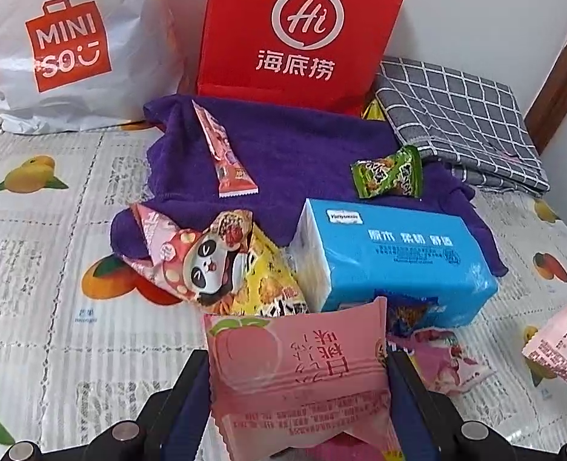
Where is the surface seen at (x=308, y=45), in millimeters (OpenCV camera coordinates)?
(27, -224, 411)

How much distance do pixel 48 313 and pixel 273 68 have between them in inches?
14.21

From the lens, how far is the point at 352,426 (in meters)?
0.105

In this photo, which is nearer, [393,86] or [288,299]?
[288,299]

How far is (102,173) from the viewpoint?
0.341 m

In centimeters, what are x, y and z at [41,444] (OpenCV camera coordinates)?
(-14.6, 12.1, 15.8)

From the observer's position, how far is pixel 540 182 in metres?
0.527

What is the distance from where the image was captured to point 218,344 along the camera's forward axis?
0.107 metres

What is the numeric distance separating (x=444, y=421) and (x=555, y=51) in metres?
0.837

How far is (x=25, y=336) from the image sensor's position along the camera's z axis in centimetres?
20.6

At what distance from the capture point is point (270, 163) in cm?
40.8

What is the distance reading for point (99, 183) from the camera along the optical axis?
330mm

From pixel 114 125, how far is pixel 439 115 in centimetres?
45.5

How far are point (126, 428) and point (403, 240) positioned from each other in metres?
0.241

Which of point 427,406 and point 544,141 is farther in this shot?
point 544,141

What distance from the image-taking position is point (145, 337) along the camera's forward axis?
0.763 feet

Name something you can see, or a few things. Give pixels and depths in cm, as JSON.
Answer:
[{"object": "purple towel", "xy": [300, 158], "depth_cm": 42.8}, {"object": "red paper bag", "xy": [306, 19], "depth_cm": 38.4}, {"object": "pink peach packet", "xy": [300, 370], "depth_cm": 10.2}]

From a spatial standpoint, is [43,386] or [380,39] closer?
[43,386]
